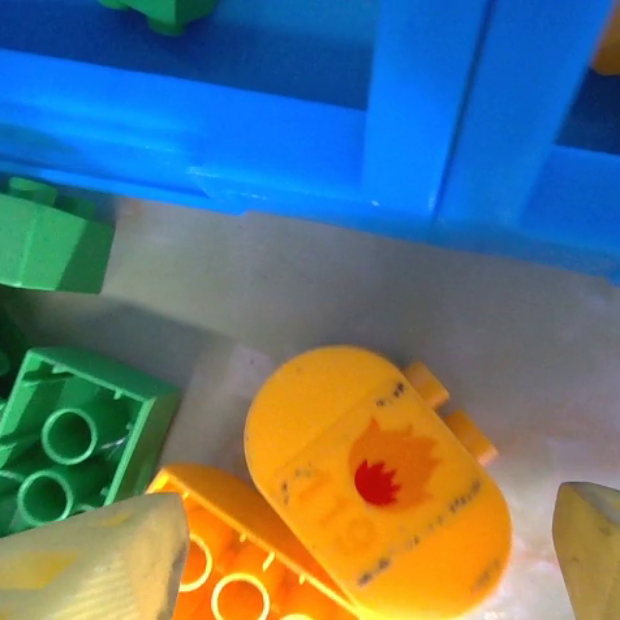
Q: Which way across the photo must the small orange-yellow lego at (375, 481) be dragged so that it reaches the green brick at (22, 235)? Choose right or left.
(a) right (b) left
A: b
Q: To get the green brick at (22, 235) onto the small orange-yellow lego at (375, 481), is the required image direction down or up?
(a) down (b) up
A: a
Q: Is 2.5 cm forward too short, in the sense that the gripper's fingertips would stop short of the small orange-yellow lego at (375, 481)?
(a) Yes (b) No
A: b
Q: If the gripper moves 5.3 cm straight forward, do its fingertips overshoot the position level with the green brick at (22, 235)?
(a) Yes (b) No
A: a
